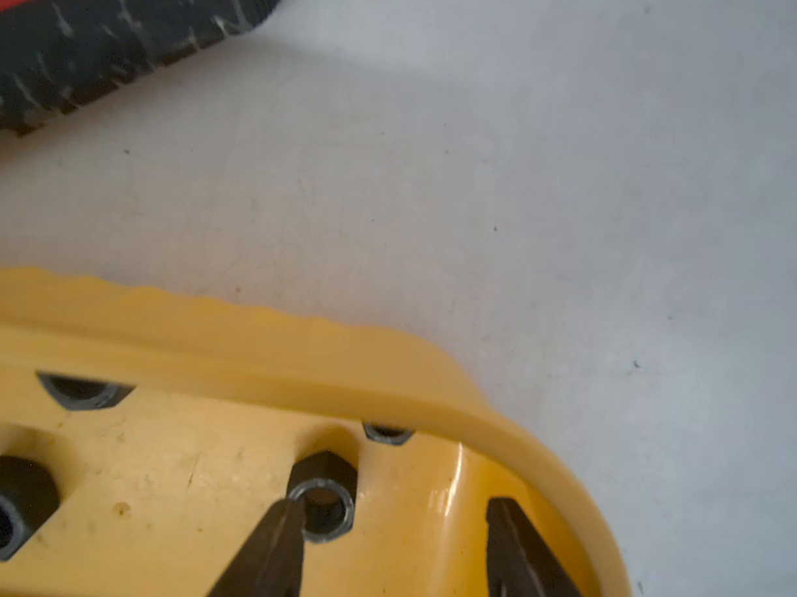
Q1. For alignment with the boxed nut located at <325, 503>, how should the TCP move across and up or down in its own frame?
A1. left: 22 mm; down: 29 mm

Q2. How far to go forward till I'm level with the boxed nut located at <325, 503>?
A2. approx. 27 mm

